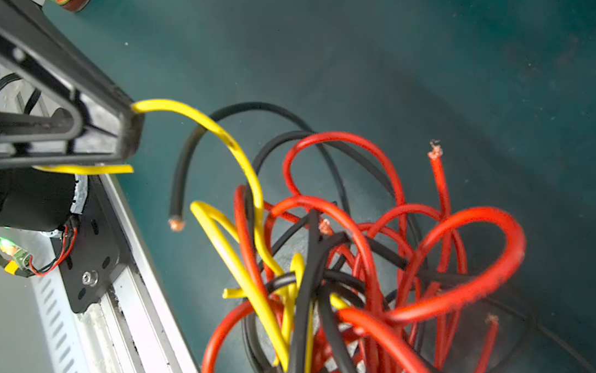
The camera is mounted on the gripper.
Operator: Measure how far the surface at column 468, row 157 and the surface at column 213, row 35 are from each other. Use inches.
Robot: Estimated: 8.8 in.
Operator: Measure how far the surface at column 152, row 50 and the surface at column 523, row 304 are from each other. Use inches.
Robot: Estimated: 13.4 in.
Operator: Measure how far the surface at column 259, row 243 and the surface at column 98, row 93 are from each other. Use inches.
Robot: Estimated: 2.4 in.
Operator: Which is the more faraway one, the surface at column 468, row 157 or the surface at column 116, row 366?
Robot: The surface at column 116, row 366.
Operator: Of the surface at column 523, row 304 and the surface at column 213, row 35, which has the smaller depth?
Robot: Looks like the surface at column 523, row 304.
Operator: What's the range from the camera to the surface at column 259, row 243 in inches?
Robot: 4.5 in, roughly.
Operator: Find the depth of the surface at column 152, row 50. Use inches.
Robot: It's about 13.5 in away.
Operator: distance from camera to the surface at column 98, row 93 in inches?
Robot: That's 4.0 in.
